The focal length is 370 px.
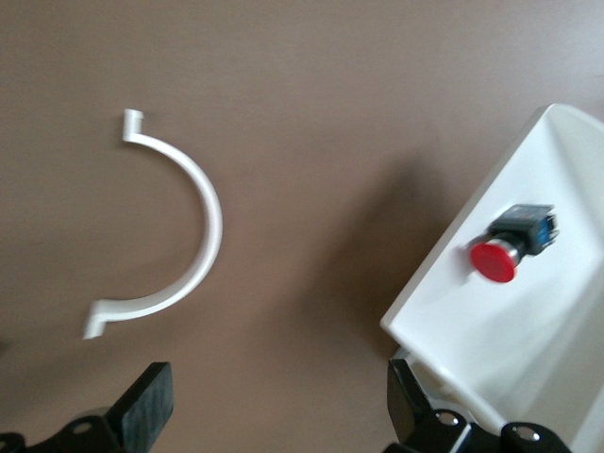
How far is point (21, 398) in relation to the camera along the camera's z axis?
0.314 m

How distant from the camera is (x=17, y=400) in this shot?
313 mm

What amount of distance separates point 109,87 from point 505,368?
1.459 feet

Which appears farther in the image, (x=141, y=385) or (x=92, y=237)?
(x=92, y=237)

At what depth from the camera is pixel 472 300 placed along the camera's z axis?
320 mm

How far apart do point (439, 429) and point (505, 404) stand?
1.091ft

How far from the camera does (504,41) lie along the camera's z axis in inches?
18.89

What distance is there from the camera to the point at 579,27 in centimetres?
54.0

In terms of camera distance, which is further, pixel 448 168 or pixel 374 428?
pixel 374 428

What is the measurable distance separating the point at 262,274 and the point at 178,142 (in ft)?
0.515

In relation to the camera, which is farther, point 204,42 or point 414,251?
point 414,251

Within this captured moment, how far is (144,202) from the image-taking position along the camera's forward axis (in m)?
0.328

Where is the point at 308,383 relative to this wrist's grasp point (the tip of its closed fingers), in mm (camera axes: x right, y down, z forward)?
(14, 126, 284)

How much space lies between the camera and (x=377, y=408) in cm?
51.0

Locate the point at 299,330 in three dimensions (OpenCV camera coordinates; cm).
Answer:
(-0.6, 11.7, 42.8)

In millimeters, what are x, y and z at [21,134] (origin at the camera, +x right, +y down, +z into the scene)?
(-219, -74, 279)

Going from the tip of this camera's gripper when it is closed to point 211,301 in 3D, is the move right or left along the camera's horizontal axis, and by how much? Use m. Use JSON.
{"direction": "left", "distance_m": 0.085}

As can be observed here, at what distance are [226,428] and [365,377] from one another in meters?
0.190

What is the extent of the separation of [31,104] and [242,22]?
0.616ft

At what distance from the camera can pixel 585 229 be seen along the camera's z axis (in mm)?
385

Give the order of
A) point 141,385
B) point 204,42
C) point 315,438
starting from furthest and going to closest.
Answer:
1. point 315,438
2. point 204,42
3. point 141,385

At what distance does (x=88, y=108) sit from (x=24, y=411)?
0.879 feet

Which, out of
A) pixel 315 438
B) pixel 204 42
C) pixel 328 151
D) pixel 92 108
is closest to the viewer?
pixel 92 108

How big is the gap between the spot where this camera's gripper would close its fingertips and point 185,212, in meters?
0.222

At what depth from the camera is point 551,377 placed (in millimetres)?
373

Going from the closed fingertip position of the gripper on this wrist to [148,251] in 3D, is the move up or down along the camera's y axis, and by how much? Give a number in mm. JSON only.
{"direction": "up", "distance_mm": 43}

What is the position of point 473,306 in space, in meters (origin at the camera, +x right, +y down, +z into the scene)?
(0.149, 0.067, 0.322)
